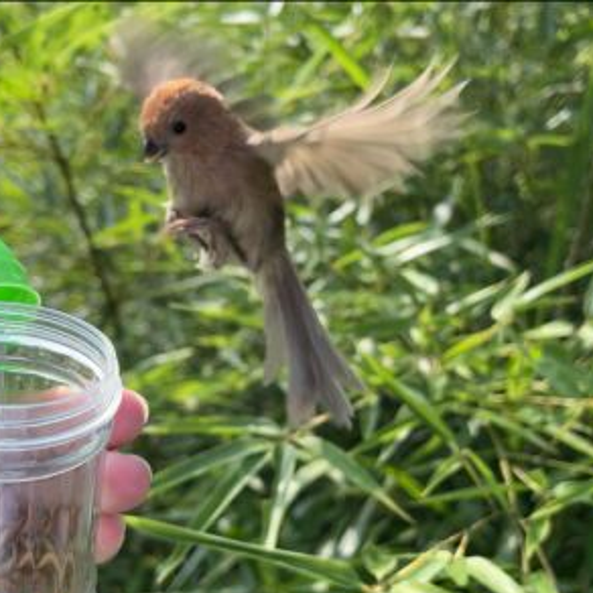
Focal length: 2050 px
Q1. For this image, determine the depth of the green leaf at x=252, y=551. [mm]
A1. As far as I can tell, the green leaf at x=252, y=551 is 571 mm from the camera.

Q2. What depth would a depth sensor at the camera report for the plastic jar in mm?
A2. The plastic jar lies at roughly 467 mm from the camera.

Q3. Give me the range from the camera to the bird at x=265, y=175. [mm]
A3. The camera depth at the bird at x=265, y=175 is 629 mm.

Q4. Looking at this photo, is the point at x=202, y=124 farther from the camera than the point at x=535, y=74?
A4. no

